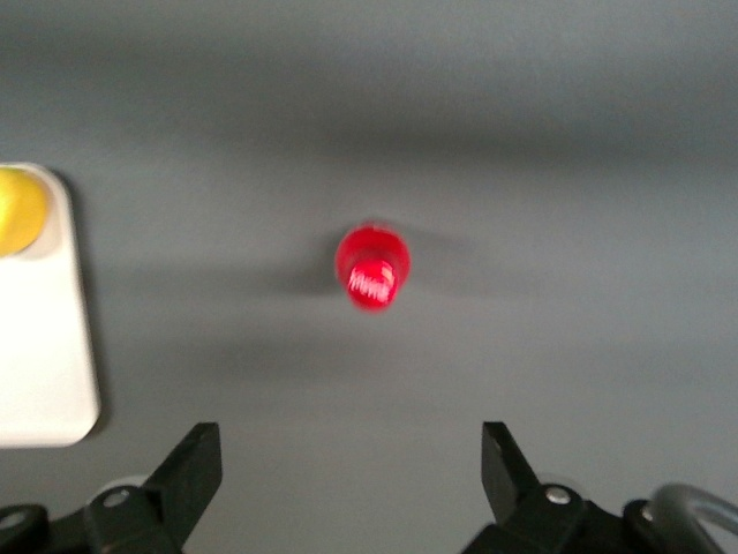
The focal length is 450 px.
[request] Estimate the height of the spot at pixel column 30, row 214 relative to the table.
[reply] 0.026 m
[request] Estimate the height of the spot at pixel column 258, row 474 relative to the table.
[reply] 0.000 m
